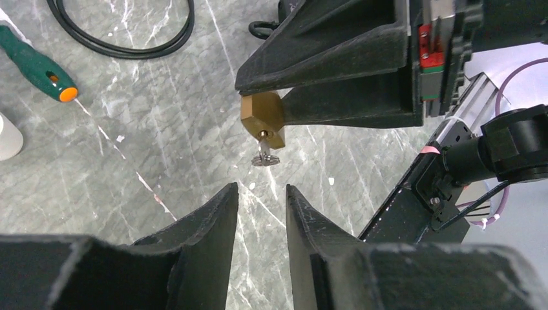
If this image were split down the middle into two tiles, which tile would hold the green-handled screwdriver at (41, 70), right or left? left
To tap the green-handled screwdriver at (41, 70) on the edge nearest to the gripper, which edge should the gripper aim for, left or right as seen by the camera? right
